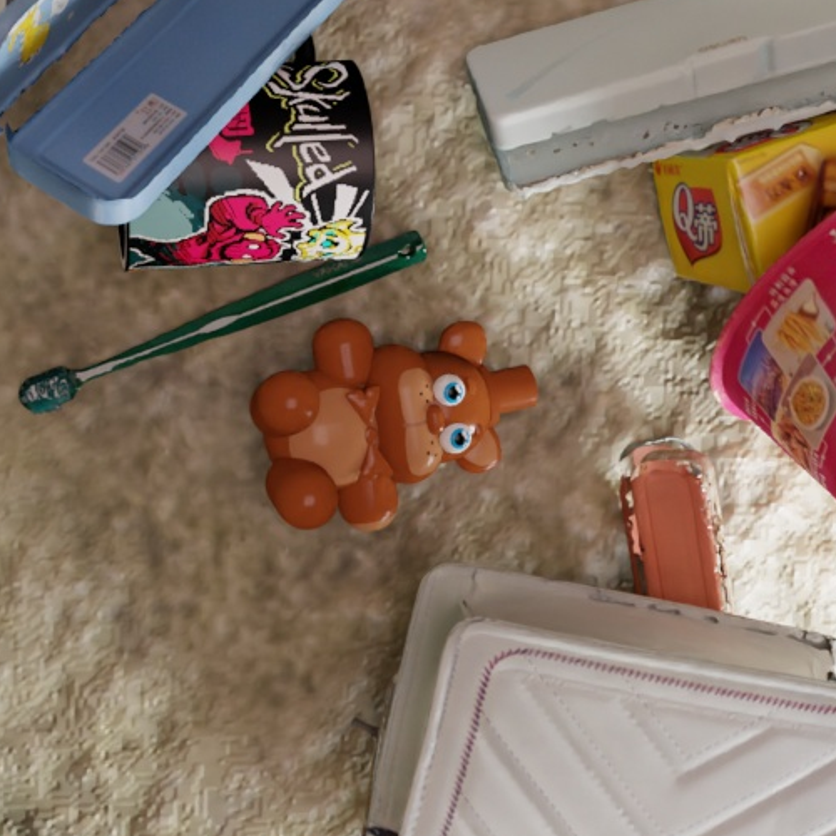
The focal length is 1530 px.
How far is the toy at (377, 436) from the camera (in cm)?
65.9
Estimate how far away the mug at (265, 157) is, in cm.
63.3
